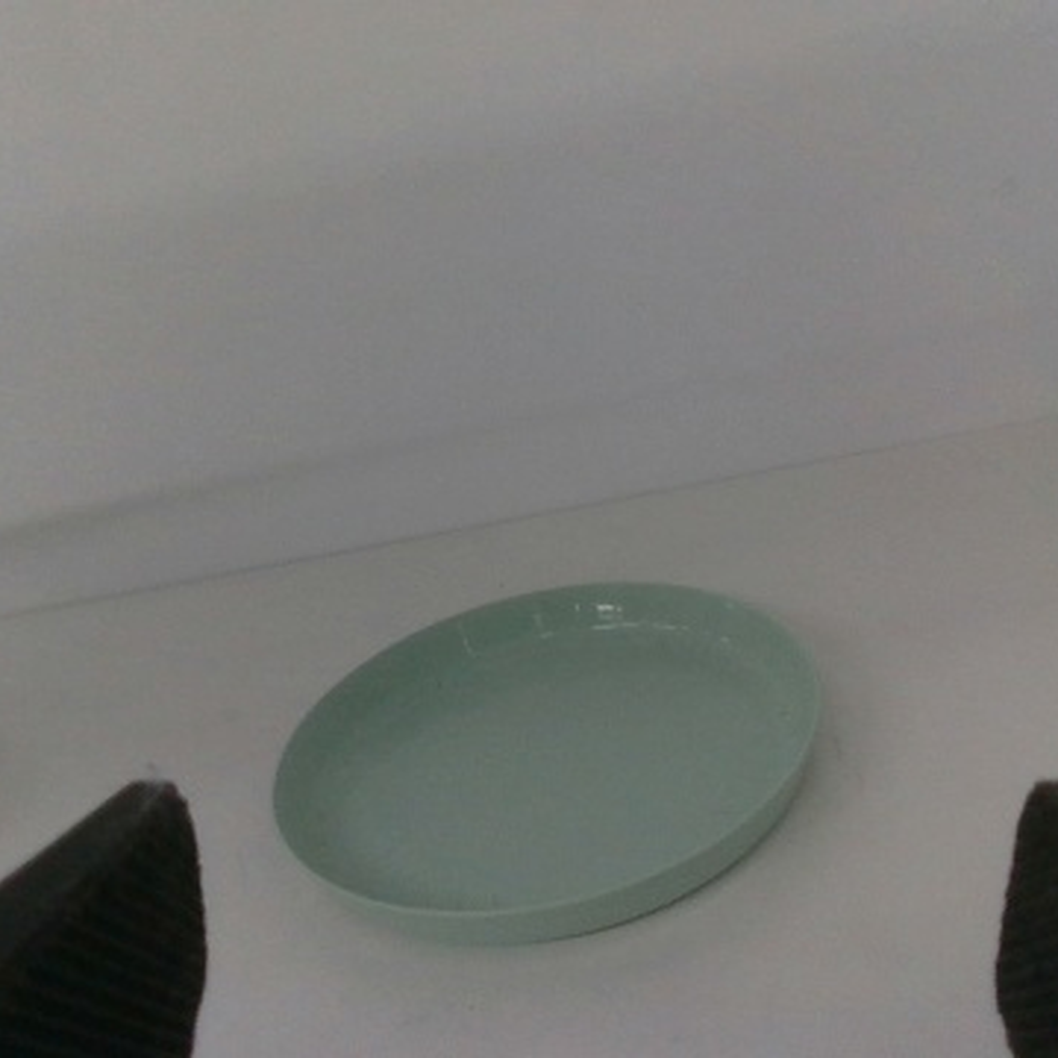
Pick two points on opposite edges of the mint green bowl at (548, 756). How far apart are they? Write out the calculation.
Real size ≈ 18.1 cm
Opposite edges: (284, 838), (819, 692)
Size in the image = √((819 − 284)² + (838 − 692)²) = 555 px
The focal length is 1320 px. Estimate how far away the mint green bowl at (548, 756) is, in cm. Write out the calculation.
Depth = focal length × real size / size in the image = 1320 × 18.1 / 555 = 43.0 cm
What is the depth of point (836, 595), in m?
0.523
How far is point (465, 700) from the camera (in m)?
0.499
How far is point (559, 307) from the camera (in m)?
0.605
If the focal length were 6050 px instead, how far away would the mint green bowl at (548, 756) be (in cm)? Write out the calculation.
Depth = focal length × real size / size in the image = 6050 × 18.1 / 555 = 197.3 cm
